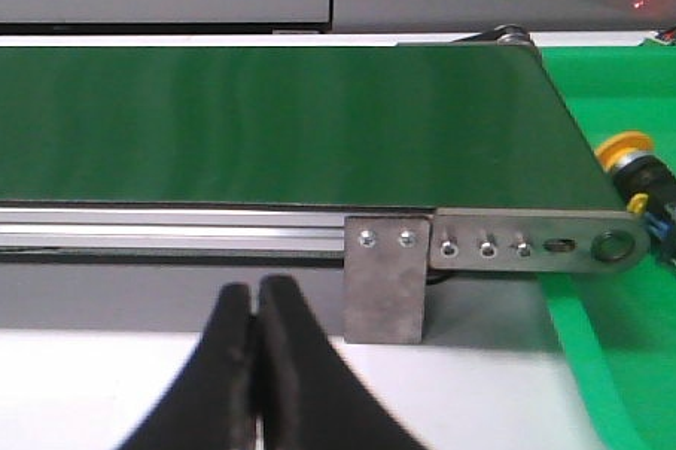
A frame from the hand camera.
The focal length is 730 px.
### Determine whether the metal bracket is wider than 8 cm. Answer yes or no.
No

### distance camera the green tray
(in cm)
29.2 cm

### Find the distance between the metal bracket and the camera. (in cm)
30.2 cm

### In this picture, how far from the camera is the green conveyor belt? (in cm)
34.9 cm

